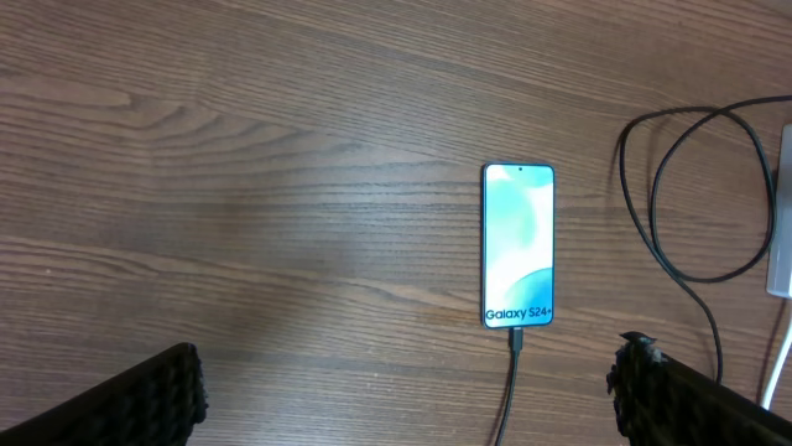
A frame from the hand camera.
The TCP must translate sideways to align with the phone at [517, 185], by 11.6 cm to the right.
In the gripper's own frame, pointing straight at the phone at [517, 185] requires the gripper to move down.
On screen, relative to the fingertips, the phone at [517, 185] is higher.
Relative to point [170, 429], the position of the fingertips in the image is higher.
